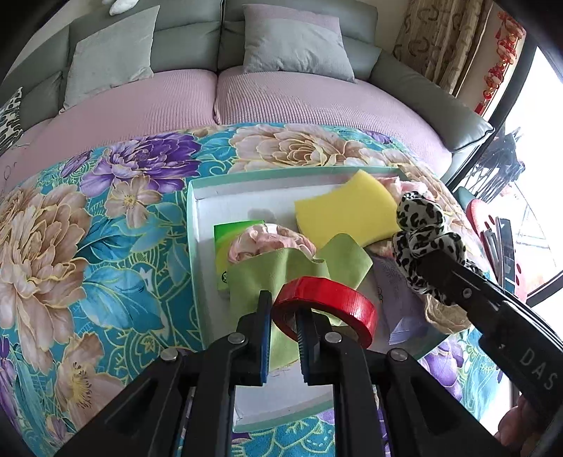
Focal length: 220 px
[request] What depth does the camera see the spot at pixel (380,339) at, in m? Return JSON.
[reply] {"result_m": 0.174}
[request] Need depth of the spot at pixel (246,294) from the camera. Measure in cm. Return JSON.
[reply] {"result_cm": 12.9}
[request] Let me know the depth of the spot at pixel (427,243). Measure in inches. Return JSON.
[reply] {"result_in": 4.0}
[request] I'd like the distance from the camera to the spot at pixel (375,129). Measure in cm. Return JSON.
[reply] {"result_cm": 43.1}
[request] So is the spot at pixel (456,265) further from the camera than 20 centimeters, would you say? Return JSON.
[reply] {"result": false}
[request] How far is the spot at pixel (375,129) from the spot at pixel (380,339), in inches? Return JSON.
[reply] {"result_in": 18.3}
